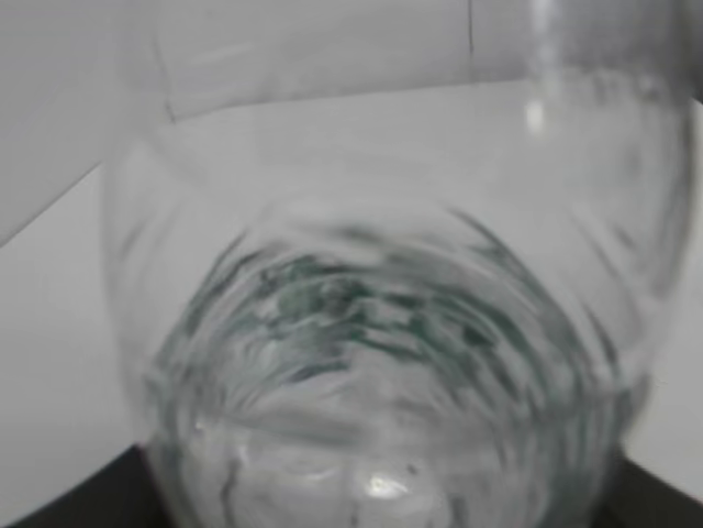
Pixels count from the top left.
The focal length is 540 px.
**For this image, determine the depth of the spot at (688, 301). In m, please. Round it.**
Estimated at 0.29m.

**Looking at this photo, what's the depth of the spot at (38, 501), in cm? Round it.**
The camera is 24cm from the spot at (38, 501).

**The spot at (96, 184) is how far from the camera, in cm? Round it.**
Around 51cm.

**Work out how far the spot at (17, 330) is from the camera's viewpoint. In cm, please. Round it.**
That's 34cm.

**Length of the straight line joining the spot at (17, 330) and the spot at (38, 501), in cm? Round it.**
I get 14cm.

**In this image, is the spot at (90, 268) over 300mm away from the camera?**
yes

